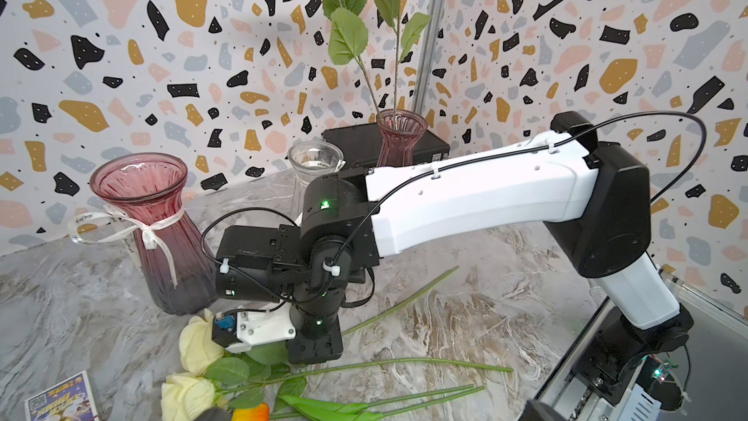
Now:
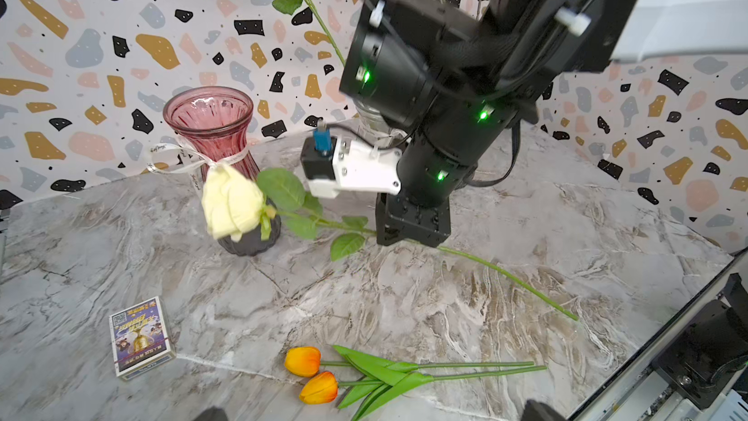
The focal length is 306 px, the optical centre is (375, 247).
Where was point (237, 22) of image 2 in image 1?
[170, 86]
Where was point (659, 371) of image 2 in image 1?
[578, 376]
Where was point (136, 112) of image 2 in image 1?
[59, 176]
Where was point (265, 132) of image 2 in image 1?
[205, 185]
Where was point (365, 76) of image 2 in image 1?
moved
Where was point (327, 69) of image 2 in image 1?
[265, 124]
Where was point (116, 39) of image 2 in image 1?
[35, 106]
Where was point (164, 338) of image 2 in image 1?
[93, 416]
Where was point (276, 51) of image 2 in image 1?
[213, 110]
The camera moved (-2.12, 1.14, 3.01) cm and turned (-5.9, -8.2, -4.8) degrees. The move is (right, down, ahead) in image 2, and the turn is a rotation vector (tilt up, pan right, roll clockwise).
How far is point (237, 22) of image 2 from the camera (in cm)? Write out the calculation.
In image 1: (170, 86)
Lens distortion: small, but non-square pixels can throw off triangulation
Estimated depth: about 54.3 cm
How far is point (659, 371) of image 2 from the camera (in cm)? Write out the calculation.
In image 1: (578, 376)
Lens distortion: small, but non-square pixels can throw off triangulation
Estimated depth: about 42.5 cm
